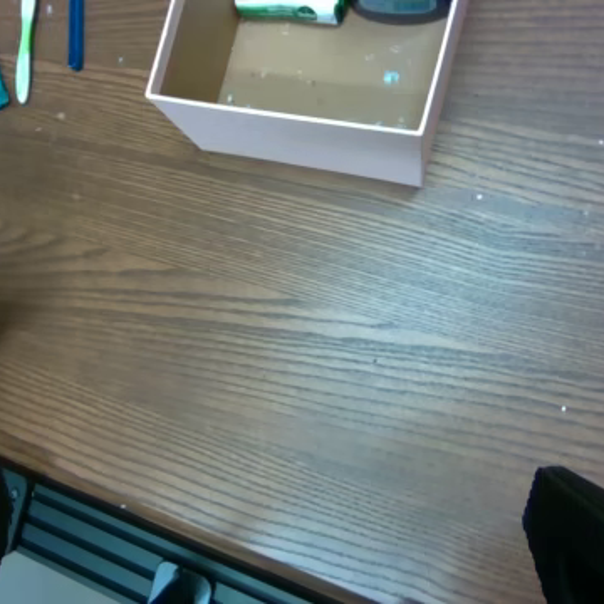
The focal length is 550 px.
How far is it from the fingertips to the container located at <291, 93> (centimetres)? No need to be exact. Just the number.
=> 41
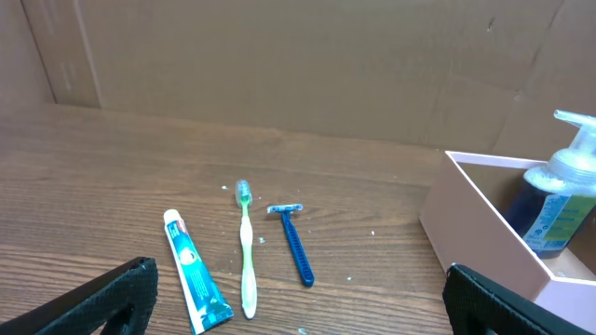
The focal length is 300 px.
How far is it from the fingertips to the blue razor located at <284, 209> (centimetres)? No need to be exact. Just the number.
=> 28
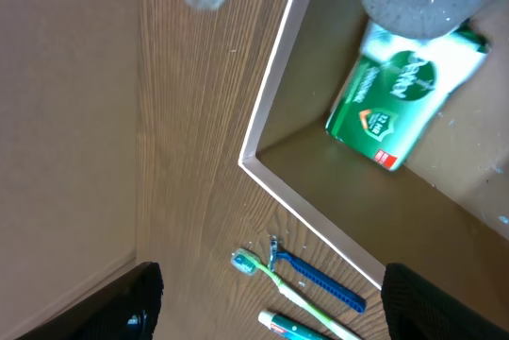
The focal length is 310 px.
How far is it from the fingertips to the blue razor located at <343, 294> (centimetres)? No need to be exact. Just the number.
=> 24
